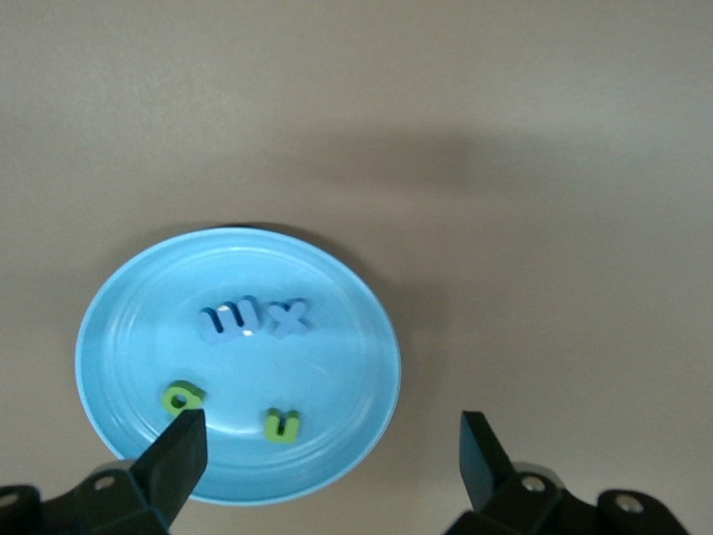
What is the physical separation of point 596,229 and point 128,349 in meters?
0.32

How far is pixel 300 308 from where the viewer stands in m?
0.28

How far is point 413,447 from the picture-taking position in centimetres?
33.3

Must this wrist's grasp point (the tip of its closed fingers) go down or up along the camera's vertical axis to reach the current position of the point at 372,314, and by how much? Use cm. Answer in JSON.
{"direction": "up", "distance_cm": 3.5}

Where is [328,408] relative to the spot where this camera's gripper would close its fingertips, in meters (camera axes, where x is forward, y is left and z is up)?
(0.144, 0.013, -0.035)

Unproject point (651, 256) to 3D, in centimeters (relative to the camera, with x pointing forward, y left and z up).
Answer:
(30.3, -20.6, 1.1)

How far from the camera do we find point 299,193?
26.4 cm

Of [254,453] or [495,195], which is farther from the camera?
[254,453]

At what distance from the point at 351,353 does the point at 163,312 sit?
12.5 cm

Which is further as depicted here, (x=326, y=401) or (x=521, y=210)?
(x=326, y=401)

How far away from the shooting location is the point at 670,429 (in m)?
0.35

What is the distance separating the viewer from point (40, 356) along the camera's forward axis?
280 mm

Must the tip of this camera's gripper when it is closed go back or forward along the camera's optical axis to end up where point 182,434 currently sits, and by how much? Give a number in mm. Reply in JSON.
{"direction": "back", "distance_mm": 33}

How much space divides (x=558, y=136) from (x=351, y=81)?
0.438ft

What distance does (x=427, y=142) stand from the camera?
0.860 ft

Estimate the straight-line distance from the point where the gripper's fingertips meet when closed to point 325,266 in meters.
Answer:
0.12

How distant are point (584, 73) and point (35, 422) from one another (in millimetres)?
424

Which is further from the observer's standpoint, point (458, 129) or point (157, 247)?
point (458, 129)

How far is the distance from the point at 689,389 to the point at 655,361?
0.04 meters

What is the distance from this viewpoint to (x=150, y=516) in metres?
0.09

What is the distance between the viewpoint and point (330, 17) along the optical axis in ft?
0.77

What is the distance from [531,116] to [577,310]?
0.463 ft

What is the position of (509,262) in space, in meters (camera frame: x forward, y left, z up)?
(0.293, -0.101, 0.007)

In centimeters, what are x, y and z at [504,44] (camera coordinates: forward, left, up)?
(24.9, -8.4, 13.3)

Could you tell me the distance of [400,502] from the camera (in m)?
0.35

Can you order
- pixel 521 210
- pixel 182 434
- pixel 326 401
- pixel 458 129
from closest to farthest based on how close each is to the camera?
1. pixel 182 434
2. pixel 458 129
3. pixel 521 210
4. pixel 326 401

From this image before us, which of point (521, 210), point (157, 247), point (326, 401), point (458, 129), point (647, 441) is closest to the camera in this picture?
point (157, 247)
